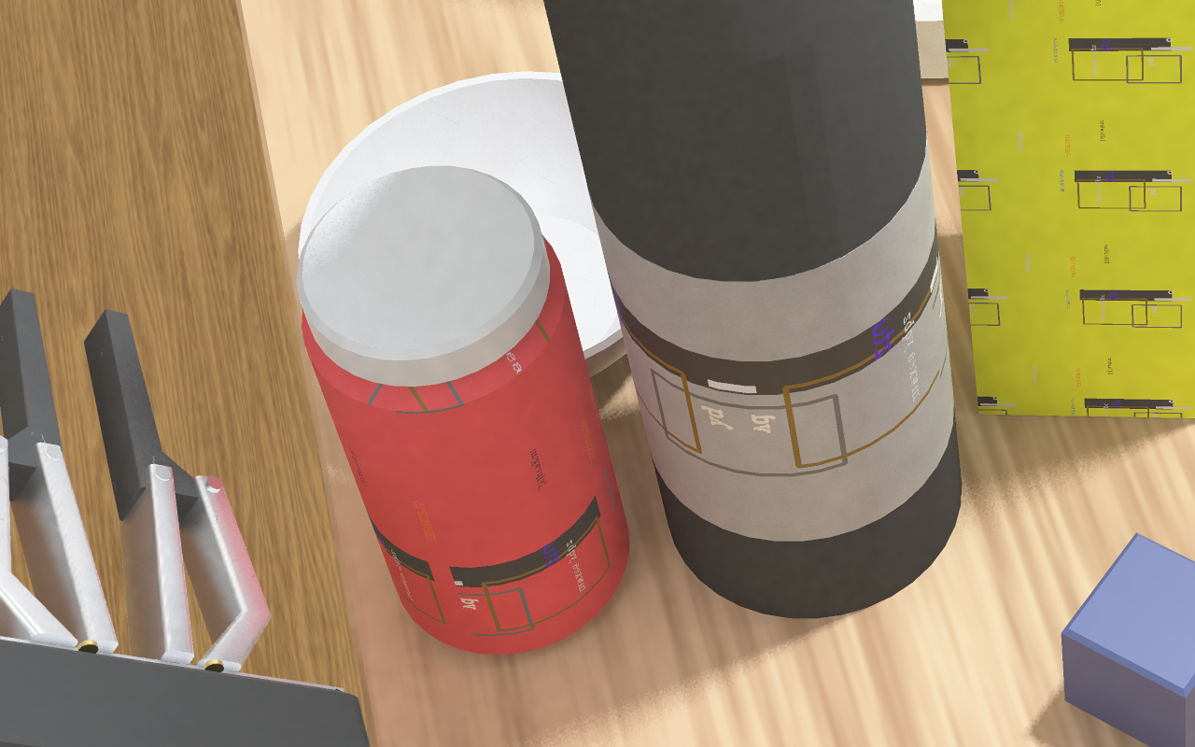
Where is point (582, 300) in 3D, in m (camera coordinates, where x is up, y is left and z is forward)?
(0.023, 0.005, 0.951)

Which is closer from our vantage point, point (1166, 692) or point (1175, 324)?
point (1166, 692)

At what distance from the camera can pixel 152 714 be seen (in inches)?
28.06

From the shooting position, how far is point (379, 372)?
2.540ft

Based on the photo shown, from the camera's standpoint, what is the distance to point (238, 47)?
226.0cm

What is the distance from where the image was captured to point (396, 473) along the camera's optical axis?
80.7 centimetres

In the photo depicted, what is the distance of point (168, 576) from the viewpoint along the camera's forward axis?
29.76 inches

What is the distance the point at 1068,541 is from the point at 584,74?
0.797 feet

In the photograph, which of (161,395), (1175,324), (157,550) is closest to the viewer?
(157,550)

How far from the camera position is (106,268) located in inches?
84.45

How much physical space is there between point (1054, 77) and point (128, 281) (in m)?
1.424

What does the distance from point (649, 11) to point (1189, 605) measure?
0.786 ft

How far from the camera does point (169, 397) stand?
6.774 feet

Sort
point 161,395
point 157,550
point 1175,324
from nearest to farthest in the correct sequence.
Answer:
point 157,550
point 1175,324
point 161,395

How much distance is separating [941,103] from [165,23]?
1387mm

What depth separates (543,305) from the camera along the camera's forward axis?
0.790m

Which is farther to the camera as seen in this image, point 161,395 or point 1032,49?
point 161,395

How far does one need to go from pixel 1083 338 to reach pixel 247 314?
1289 millimetres

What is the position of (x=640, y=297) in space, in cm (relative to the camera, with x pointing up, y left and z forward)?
(2.0, -1.1, 77.7)

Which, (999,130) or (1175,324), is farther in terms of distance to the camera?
(1175,324)

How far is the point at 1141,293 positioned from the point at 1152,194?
4.3 centimetres

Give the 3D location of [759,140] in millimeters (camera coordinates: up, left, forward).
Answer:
(55, -38, 709)

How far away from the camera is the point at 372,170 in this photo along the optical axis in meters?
0.962
